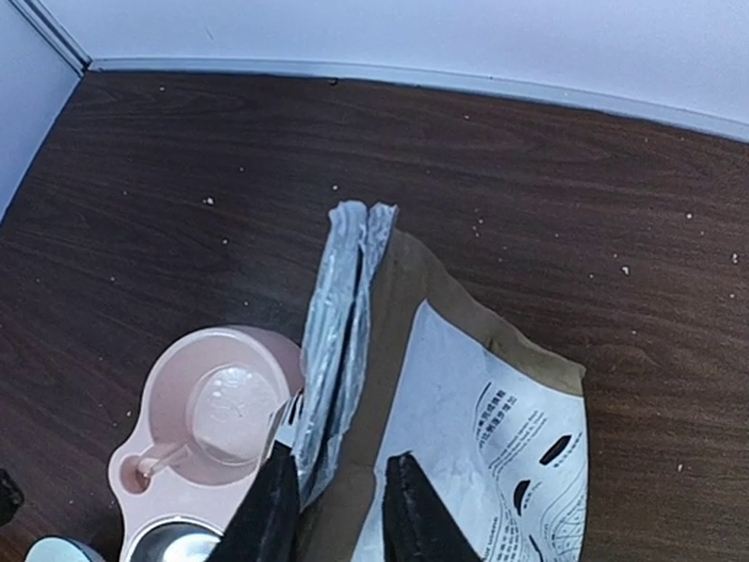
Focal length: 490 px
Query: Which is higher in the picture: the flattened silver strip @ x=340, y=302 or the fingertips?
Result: the flattened silver strip @ x=340, y=302
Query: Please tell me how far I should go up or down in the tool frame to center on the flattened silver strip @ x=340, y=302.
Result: 2.2 cm up
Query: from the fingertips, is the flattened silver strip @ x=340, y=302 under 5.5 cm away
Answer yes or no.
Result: yes
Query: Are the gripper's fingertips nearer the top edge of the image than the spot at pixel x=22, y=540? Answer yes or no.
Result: yes
